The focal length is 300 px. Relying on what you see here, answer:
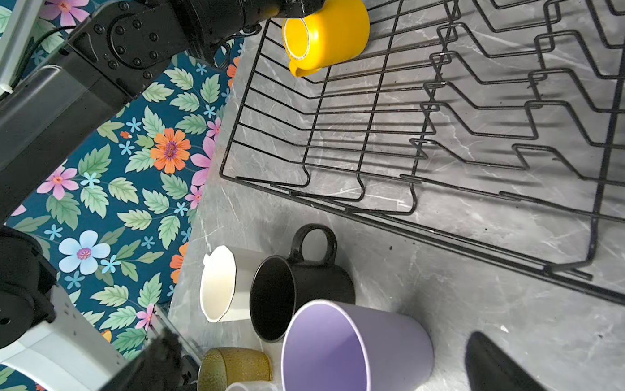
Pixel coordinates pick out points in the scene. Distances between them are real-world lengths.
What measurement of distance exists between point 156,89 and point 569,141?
78.0cm

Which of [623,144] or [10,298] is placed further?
[10,298]

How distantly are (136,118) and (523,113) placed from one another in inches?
29.29

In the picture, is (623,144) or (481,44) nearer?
(623,144)

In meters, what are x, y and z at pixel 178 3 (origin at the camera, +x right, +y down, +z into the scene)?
(-0.119, -0.161, 0.261)

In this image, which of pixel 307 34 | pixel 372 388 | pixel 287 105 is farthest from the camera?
pixel 287 105

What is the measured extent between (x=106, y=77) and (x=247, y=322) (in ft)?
1.263

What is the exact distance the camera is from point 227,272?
0.423 metres

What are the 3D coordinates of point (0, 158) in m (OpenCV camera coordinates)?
(-0.241, -0.028, 0.236)

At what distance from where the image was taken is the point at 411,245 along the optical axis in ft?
1.082

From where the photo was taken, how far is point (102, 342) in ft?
1.235

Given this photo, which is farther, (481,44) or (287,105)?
(287,105)

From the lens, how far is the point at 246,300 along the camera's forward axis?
1.198ft

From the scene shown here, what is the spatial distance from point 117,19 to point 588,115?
1.273 ft

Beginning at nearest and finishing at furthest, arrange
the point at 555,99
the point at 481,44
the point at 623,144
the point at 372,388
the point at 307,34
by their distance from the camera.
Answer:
the point at 372,388
the point at 623,144
the point at 555,99
the point at 481,44
the point at 307,34

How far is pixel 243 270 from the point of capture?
0.366 m

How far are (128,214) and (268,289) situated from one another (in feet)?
1.686

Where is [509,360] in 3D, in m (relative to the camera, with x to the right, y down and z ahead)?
(0.049, 0.038, 0.076)

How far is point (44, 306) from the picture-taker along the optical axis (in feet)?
0.975

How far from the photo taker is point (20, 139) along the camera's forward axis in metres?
0.238

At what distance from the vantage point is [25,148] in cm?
24.2

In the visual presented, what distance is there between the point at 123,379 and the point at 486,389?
0.299 ft

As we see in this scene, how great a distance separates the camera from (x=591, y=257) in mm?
225
